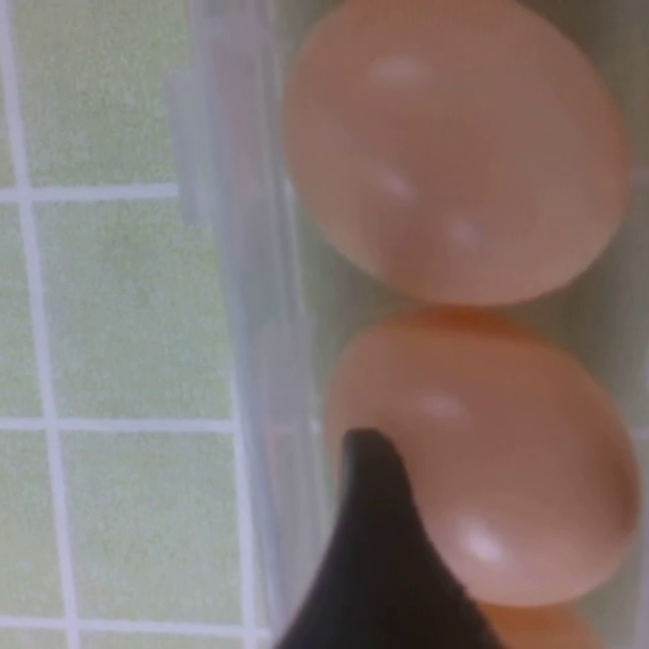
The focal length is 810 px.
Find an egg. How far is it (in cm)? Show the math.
Position in the image: (492, 460)
Edge pixels: (371, 327), (616, 568)
Apparent size = √((616 - 371)² + (568 - 327)²) = 344 px
True size ≈ 5.3 cm
Distance = focal length × true size / apparent size = 810 × 5.3 / 344 = 12.5 cm
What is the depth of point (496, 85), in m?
0.111
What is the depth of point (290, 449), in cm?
16.9
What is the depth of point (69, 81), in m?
0.155
